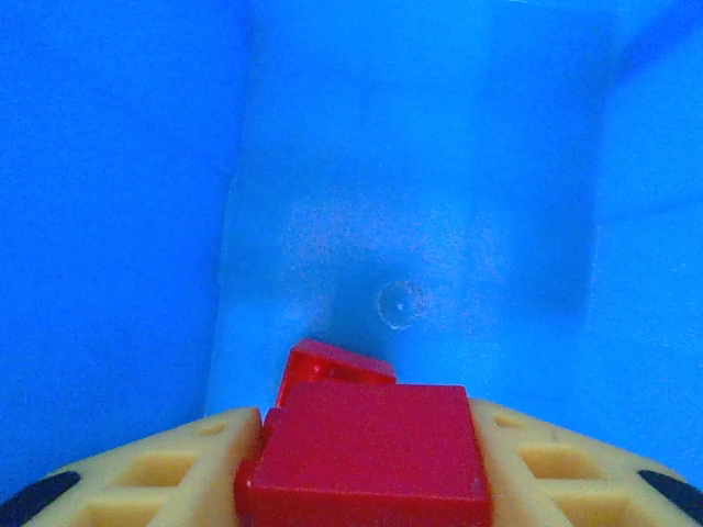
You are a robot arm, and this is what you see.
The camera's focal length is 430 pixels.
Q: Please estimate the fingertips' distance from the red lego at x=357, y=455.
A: The red lego at x=357, y=455 is 20 mm away.
